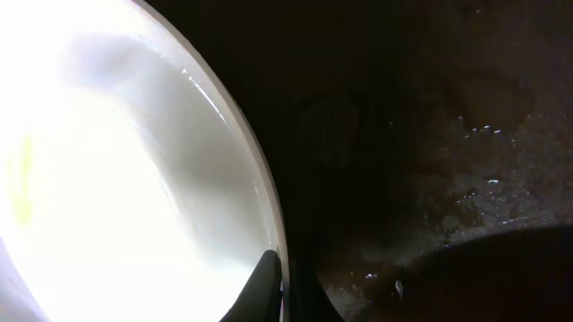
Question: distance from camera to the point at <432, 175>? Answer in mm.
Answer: 83 mm.

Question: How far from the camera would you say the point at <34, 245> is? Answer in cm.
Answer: 14.0 cm.

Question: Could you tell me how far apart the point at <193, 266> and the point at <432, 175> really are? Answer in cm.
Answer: 9.2 cm.

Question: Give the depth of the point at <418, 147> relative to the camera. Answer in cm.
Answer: 8.2 cm.

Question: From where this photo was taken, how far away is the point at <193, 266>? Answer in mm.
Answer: 113 mm.

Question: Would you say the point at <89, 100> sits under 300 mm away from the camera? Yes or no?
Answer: Yes.

